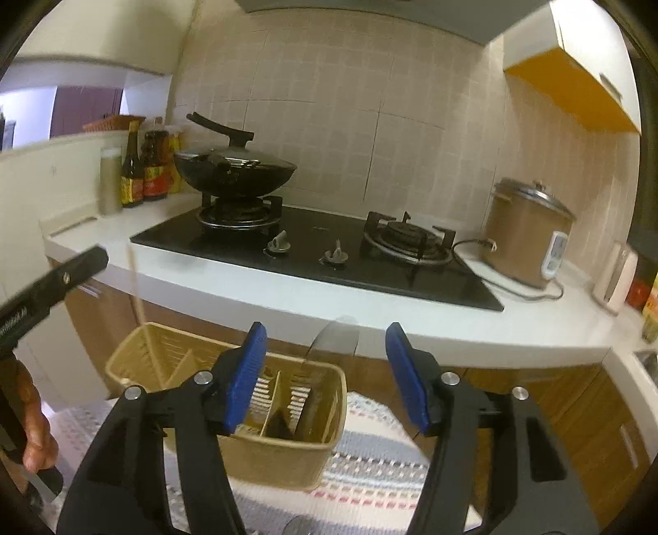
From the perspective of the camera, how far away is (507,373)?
1.114ft

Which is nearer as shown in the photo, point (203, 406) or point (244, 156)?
point (203, 406)

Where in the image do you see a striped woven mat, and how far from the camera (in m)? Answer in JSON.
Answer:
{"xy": [369, 461], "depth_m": 0.227}

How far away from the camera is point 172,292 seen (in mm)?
314

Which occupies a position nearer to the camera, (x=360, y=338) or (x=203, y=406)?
(x=203, y=406)

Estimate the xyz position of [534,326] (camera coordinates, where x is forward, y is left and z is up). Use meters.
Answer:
(0.337, -0.375, -0.108)

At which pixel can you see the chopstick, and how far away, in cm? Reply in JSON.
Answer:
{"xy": [136, 296], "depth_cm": 33.2}

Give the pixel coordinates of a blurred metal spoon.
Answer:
(335, 341)

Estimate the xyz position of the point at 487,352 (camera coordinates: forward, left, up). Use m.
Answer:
(0.300, -0.231, -0.124)

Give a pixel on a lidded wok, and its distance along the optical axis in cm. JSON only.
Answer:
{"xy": [235, 170], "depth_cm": 43.4}

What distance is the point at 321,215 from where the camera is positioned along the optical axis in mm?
717

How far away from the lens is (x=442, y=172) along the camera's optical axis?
75.4 centimetres

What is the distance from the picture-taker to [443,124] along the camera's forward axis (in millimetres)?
686

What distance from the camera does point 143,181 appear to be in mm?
622

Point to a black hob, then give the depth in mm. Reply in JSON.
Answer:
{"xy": [320, 242], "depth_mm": 522}

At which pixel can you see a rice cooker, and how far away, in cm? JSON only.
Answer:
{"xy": [527, 235], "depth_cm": 48.3}

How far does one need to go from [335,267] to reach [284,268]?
0.087m

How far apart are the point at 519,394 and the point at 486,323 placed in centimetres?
33.0

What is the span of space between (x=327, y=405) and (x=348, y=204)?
737mm

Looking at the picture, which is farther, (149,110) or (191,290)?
(149,110)

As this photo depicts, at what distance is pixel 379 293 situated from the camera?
0.375 metres

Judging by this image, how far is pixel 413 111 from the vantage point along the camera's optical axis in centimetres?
68.3

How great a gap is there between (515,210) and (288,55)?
0.854 meters
